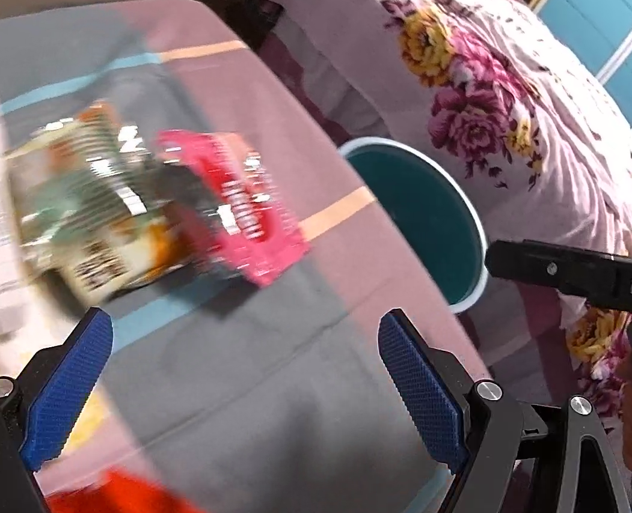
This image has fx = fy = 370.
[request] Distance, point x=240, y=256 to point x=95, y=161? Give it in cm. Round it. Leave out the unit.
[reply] 9
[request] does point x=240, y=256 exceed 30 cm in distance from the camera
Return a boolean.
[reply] False
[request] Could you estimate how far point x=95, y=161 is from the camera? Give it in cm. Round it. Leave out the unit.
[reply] 16
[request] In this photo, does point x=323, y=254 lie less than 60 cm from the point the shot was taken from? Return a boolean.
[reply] True
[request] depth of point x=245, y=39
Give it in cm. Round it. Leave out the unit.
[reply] 80
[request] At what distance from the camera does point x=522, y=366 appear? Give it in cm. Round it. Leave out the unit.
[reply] 51
